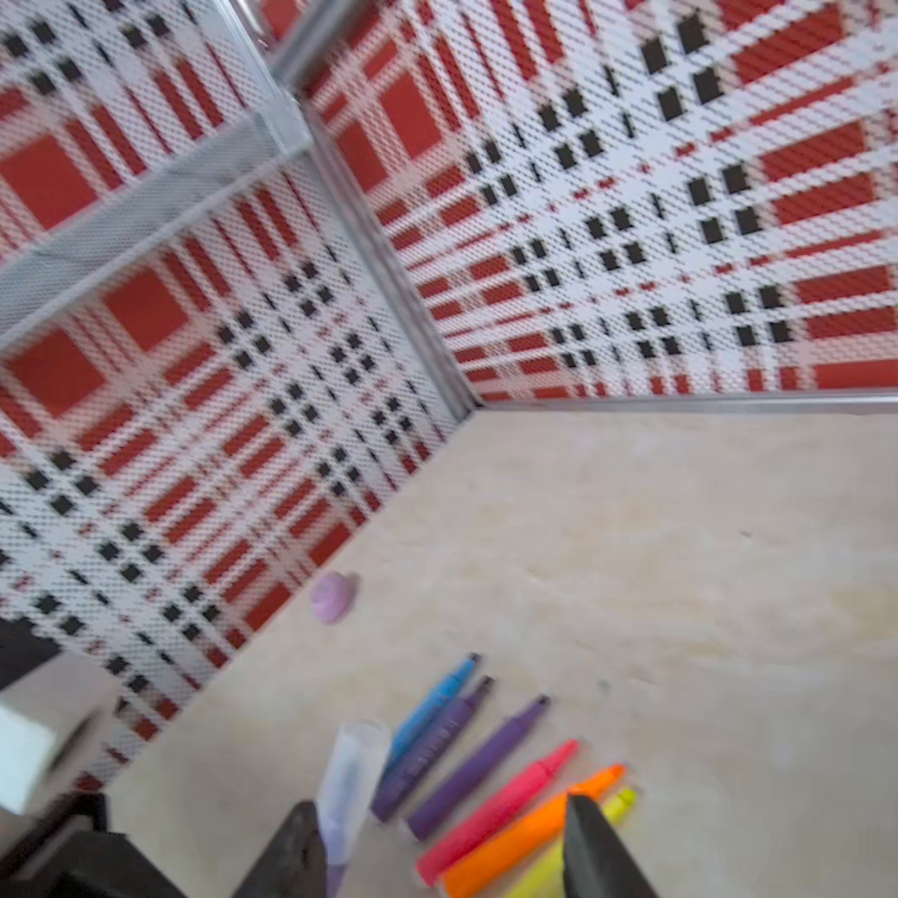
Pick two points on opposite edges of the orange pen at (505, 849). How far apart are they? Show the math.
Physical span ≈ 12.6 cm
Edges: (441, 896), (623, 764)
Span in the image = √((623 - 441)² + (896 - 764)²) = 225 px
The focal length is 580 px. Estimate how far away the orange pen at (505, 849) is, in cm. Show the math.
Distance from the camera = focal length × physical span / span in the image = 580 × 12.6 / 225 = 32.5 cm
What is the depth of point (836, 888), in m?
0.250
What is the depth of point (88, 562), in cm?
65.4
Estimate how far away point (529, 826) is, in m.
0.333
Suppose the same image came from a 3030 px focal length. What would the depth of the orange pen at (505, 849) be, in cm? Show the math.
Distance from the camera = focal length × physical span / span in the image = 3030 × 12.6 / 225 = 169.7 cm
